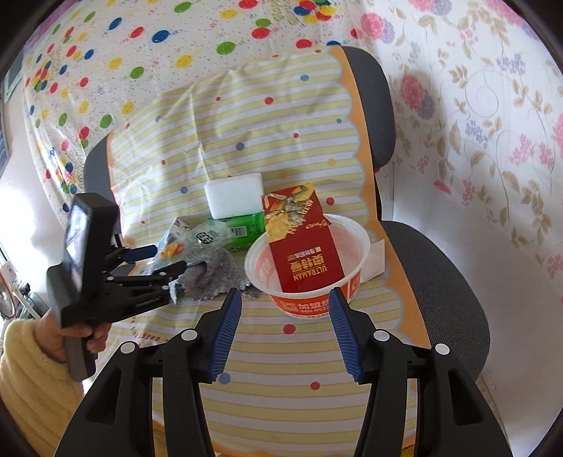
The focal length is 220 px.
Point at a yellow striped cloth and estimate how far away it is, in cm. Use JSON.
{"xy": [286, 116], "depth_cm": 33.2}
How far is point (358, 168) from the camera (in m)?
0.35
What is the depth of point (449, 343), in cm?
15.8
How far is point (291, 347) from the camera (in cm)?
22.5
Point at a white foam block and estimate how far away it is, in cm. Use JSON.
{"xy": [235, 195], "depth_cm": 39.8}
